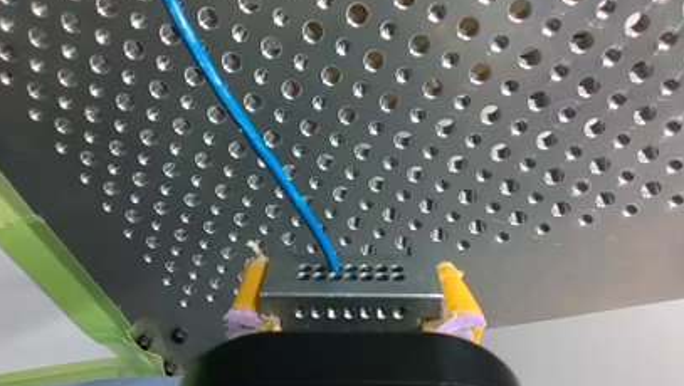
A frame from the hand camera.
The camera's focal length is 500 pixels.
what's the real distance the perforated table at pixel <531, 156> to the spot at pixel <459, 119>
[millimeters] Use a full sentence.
A straight line from the perforated table at pixel <531, 156> to the spot at pixel <459, 119> would be 39 mm long.
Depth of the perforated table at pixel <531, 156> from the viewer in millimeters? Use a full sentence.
The perforated table at pixel <531, 156> sits 234 mm from the camera.
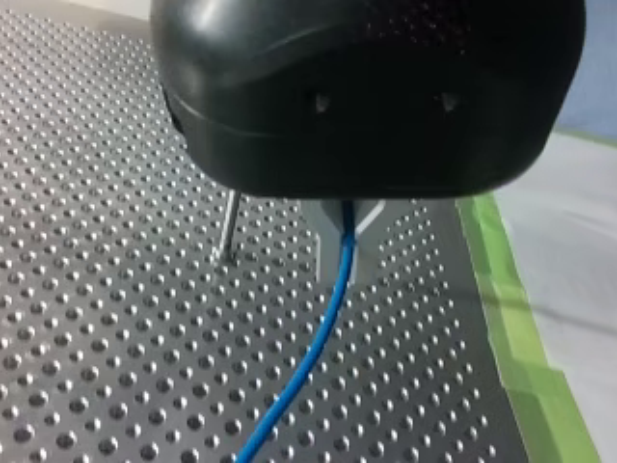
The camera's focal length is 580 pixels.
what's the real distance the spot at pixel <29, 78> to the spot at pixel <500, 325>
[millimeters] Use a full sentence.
A straight line from the spot at pixel <29, 78> to the spot at pixel <500, 325> would be 462 mm long.
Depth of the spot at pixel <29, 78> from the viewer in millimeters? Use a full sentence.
The spot at pixel <29, 78> sits 541 mm from the camera.
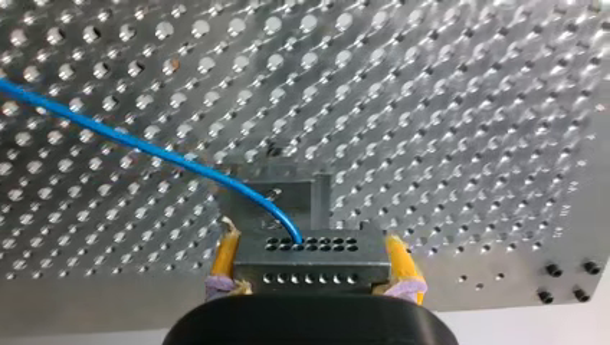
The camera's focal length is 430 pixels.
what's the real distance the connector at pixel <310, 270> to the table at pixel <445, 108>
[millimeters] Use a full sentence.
A straight line from the connector at pixel <310, 270> to the table at pixel <445, 108> would be 193 mm long.
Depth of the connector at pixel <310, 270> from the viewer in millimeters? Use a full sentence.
The connector at pixel <310, 270> sits 115 mm from the camera.
